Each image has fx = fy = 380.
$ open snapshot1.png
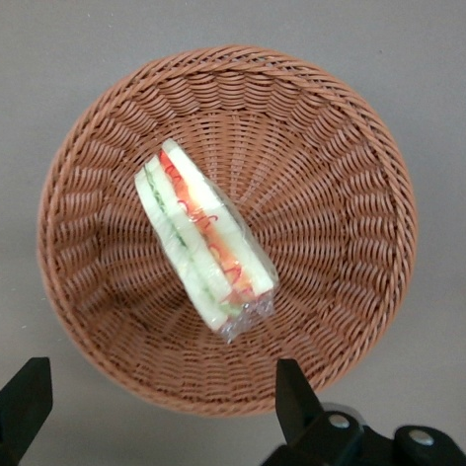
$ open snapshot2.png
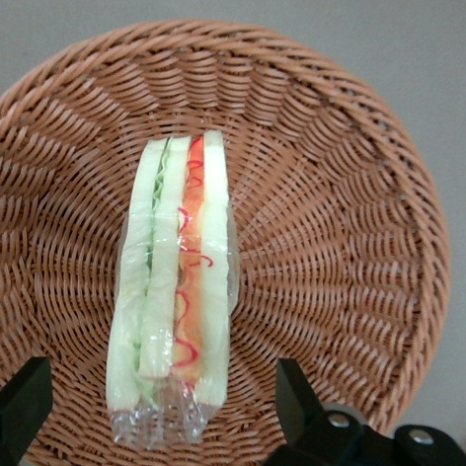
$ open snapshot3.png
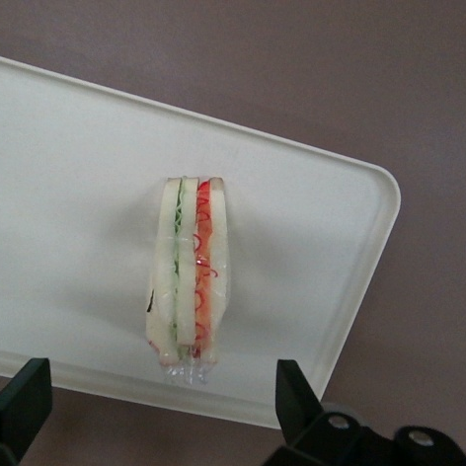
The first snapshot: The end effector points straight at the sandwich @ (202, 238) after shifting 0.017 m to the right and 0.041 m up.
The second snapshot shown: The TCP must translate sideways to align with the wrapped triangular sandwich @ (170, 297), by 0.002 m to the right.
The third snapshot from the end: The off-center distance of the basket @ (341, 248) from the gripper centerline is 0.142 m to the right.
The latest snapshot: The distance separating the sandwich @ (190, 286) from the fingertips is 0.096 m.
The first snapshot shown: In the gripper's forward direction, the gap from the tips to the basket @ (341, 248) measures 0.178 m.
